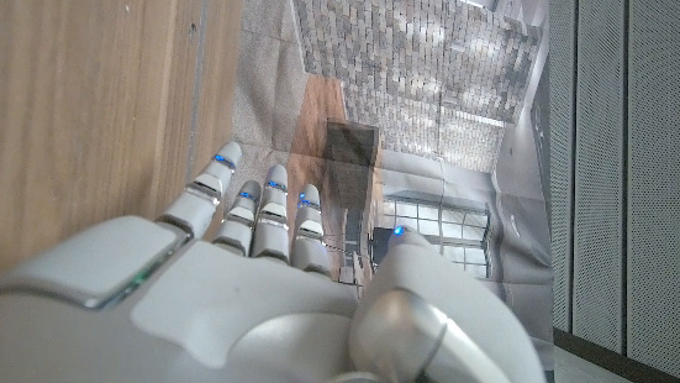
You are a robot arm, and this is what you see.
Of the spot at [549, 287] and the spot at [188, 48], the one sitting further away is the spot at [549, 287].
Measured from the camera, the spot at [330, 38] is 61.7 centimeters away.
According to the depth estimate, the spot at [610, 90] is 130.8 centimeters from the camera.
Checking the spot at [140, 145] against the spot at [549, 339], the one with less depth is the spot at [140, 145].
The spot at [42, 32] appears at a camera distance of 8.4 centimeters.
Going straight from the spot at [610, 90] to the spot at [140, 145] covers 180.2 centimeters.
